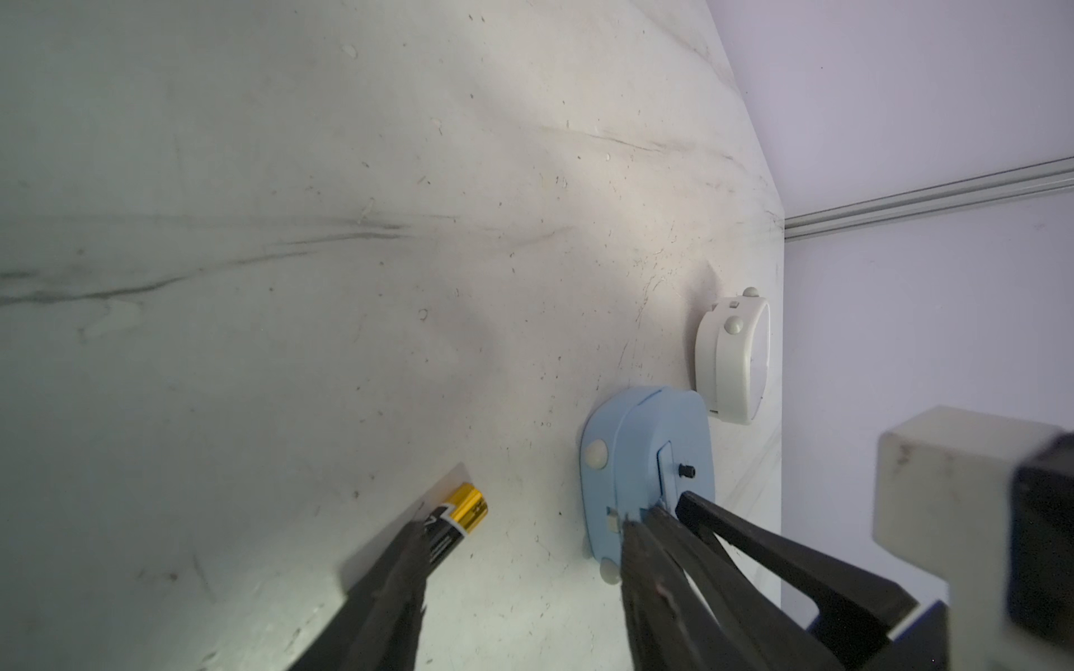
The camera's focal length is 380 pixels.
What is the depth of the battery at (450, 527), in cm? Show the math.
True size ~ 1.3 cm
Edge pixels: (433, 510), (462, 538)
Apparent size = sqrt((462 - 433)**2 + (538 - 510)**2) = 40 px
Distance from the camera = focal length * true size / apparent size = 380 * 1.3 / 40 = 12.3 cm
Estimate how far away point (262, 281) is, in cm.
10.2
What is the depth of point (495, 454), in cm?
16.0
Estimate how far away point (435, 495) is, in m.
0.138
